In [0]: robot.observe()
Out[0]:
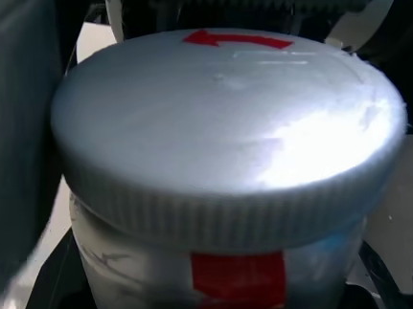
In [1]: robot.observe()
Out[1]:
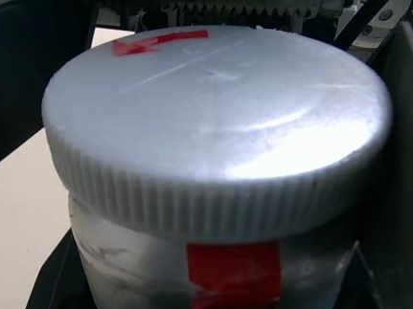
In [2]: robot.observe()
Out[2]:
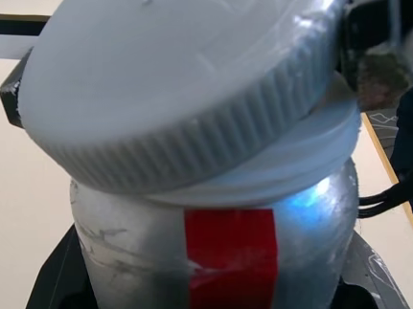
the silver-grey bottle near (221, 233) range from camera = 6.2 centimetres
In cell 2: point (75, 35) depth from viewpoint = 7.4 centimetres
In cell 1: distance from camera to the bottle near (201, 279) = 6.4 centimetres
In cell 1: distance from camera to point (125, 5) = 11.6 centimetres
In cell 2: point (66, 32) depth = 7.6 centimetres
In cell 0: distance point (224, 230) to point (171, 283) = 1.5 centimetres
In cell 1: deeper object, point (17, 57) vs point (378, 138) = point (17, 57)
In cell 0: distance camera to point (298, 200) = 5.5 centimetres
